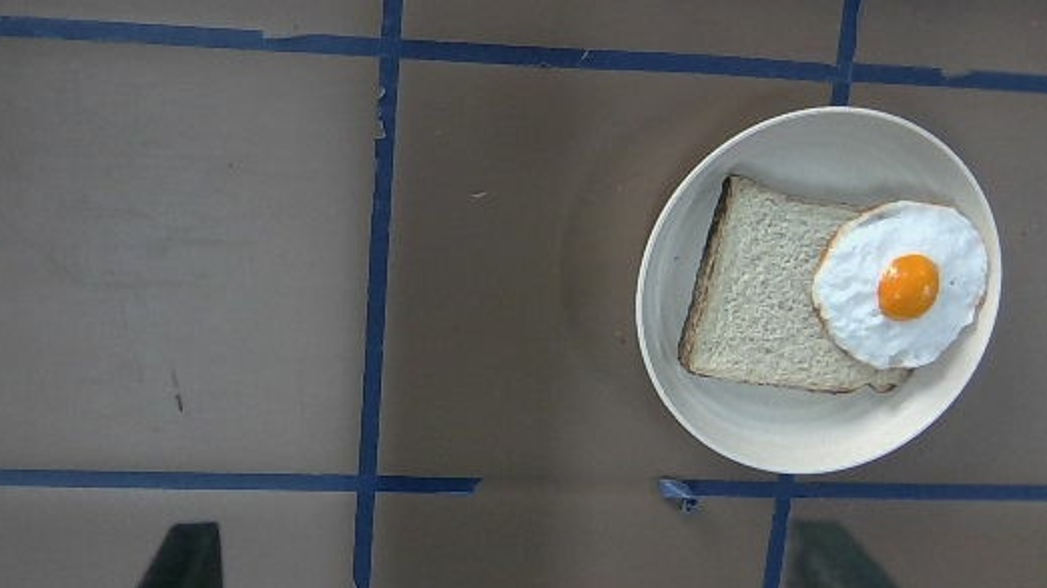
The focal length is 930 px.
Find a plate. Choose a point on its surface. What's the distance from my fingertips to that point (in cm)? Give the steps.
Where the fingertips would meet: at (496, 546), depth ≈ 16.0 cm
Plate: at (863, 157), depth ≈ 49.2 cm
Forward = object depth - fingertip depth = 49.2 - 16.0 = 33.2 cm
Right of the fingertips ≈ 22.0 cm
Down from the fingertips ≈ -8.7 cm
Total distance = √(forward² + right² + down²) = √(33.2² + 22.0² + (-8.7)²) = 40.8 cm
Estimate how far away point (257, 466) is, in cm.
51.1
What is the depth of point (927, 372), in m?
0.510
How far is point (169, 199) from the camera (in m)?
0.480
